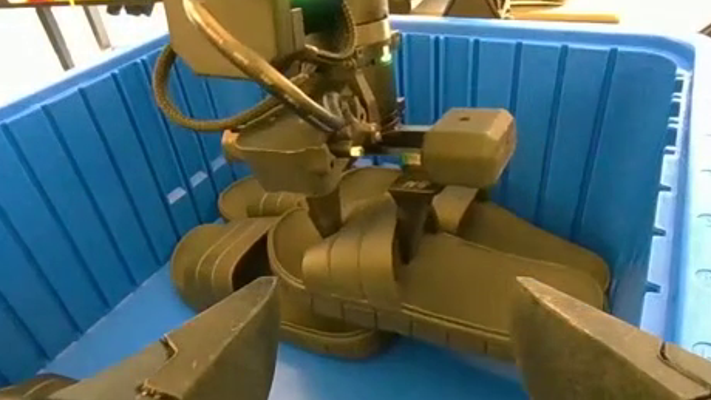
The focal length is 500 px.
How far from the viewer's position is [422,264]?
0.997 ft

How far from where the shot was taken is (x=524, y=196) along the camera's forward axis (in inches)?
15.39

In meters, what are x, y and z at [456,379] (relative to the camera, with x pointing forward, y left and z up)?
(0.343, -0.070, -0.124)

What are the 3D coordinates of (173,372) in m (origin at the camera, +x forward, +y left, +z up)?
(0.063, 0.023, -0.022)

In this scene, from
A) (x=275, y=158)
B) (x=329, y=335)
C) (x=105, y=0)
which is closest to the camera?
(x=275, y=158)

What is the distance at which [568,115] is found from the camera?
0.34 m

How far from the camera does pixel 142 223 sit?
43.1 cm

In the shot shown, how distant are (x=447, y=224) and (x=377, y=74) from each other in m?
0.11

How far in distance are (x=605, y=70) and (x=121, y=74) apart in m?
0.35

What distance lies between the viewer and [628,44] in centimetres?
31.2

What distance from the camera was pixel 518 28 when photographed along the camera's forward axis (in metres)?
0.34

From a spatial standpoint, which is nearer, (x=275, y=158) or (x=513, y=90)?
(x=275, y=158)

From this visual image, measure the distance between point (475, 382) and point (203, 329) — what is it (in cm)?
30.0

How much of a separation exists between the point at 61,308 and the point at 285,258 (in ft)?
0.66

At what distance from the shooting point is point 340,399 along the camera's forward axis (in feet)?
1.11

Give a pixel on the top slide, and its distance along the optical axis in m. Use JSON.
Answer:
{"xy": [359, 264], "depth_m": 0.292}

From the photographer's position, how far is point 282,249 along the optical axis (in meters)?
0.35

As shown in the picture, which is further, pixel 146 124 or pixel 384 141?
pixel 146 124

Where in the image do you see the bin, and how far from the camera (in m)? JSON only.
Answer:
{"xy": [390, 383], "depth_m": 0.345}
